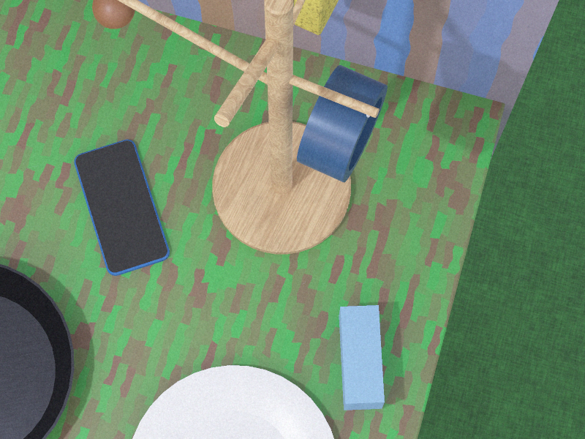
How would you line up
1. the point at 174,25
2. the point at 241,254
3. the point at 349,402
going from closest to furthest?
the point at 174,25
the point at 349,402
the point at 241,254

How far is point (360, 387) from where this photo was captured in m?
1.409

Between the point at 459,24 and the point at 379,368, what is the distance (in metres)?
0.374

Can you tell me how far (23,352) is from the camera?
145.9 cm

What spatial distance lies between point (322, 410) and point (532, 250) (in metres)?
1.054

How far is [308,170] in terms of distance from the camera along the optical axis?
1.512m

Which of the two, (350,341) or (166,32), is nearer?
(350,341)

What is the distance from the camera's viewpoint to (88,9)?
1586 millimetres

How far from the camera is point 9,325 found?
1.468 meters

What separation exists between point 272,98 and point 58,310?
1.211ft

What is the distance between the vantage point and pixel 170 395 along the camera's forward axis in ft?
4.710

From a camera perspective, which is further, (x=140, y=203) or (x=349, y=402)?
(x=140, y=203)

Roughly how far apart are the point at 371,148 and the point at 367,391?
0.294 m

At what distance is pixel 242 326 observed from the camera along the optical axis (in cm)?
147.2

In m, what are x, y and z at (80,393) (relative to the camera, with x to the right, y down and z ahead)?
(-0.232, 0.190, 1.450)

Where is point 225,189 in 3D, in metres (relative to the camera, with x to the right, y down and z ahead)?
(-0.076, -0.034, 1.505)

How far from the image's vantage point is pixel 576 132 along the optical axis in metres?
2.475

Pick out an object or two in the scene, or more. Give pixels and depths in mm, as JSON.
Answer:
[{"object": "block", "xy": [361, 358], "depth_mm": 1419}]
